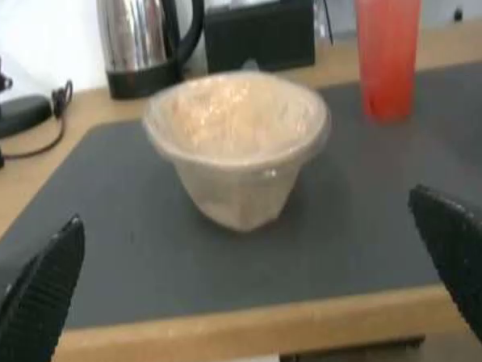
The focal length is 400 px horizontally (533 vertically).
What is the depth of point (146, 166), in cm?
48.1
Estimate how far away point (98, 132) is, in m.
0.619
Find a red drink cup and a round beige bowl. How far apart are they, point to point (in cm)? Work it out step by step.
Red drink cup: at (388, 3), depth ~ 43.2 cm
Round beige bowl: at (236, 141), depth ~ 43.1 cm
Gap in the image plane ~ 20.1 cm
Depth gap = 43.2 - 43.1 = 0.1 cm
Distance = sqrt(gap in the image plane**2 + depth gap**2) = sqrt(20.1**2 + 0.1**2) = 20.1 cm
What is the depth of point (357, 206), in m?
0.338
